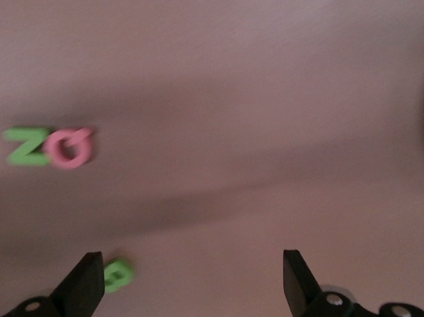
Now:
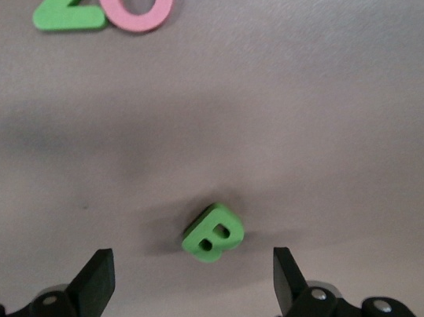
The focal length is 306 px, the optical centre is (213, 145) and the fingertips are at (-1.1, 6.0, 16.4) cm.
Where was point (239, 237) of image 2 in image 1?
[129, 278]
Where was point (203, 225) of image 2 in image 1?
[107, 271]
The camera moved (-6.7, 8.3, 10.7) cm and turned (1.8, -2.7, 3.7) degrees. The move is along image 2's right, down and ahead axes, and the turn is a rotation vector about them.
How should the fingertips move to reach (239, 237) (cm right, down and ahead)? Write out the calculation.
Match in image 1: (129, 278)
Lens distortion: small
Without the rotation = (129, 278) rotated by (-1.8, 2.7, -3.7) degrees = (152, 293)
Parallax in x = 152 - 239 = -87 px
Pixels from centre = 152 - 213 = -61 px
Depth = (focal length · move right - pixels from centre · move ahead) / parallax = (306 · (-6.7) - (-61) · 10.7) / (-87) = (-2050.2 - (-652.7)) / (-87) = -1397.5 / (-87) = 16.1 cm
Right of the camera = (x - centre x) · depth / focal length = (239 - 213) · 16.1 / 306 = 1.4 cm
Down from the camera = (y - centre y) · depth / focal length = (237 - 145) · 16.1 / 306 = 4.8 cm
From the fingertips = (right, down, depth) - fingertips = (1.4, 4.8, 16.1) - (-1.1, 6.0, 16.4) = (2.5, -1.2, -0.3) cm
If I closed now, would that point be between the fingertips? maybe
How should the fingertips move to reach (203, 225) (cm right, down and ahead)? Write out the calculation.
Match in image 1: (107, 271)
Lens distortion: small
Without the rotation = (107, 271) rotated by (-1.8, 2.7, -3.7) degrees = (130, 287)
Parallax in x = 130 - 203 = -73 px
Pixels from centre = 130 - 213 = -83 px
Depth = (focal length · move right - pixels from centre · move ahead) / parallax = (306 · (-6.7) - (-83) · 10.7) / (-73) = (-2050.2 - (-888.1)) / (-73) = -1162.1 / (-73) = 15.9 cm
Right of the camera = (x - centre x) · depth / focal length = (203 - 213) · 15.9 / 306 = -0.5 cm
Down from the camera = (y - centre y) · depth / focal length = (225 - 145) · 15.9 / 306 = 4.2 cm
From the fingertips = (right, down, depth) - fingertips = (-0.5, 4.2, 15.9) - (-1.1, 6.0, 16.4) = (0.6, -1.8, -0.5) cm
If I closed now, would that point be between the fingertips? no
